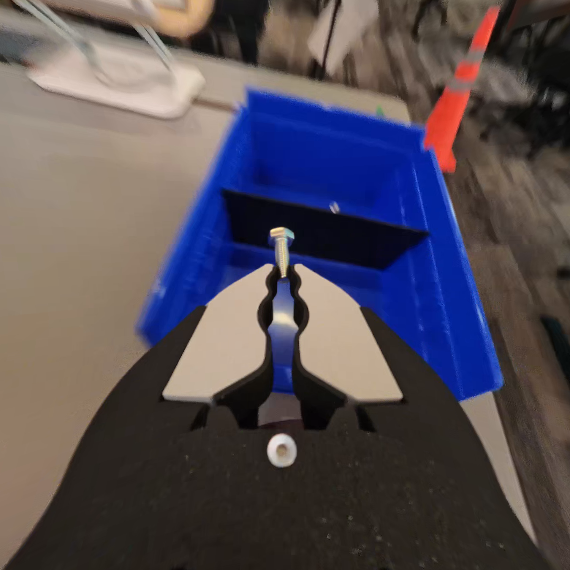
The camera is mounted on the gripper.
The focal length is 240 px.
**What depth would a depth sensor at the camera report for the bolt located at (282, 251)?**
13.2 centimeters

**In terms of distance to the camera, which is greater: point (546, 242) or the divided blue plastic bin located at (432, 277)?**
Point (546, 242)

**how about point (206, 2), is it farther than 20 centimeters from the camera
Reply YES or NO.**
YES

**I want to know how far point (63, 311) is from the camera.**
22.3 centimeters

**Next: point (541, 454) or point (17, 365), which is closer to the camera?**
Point (17, 365)

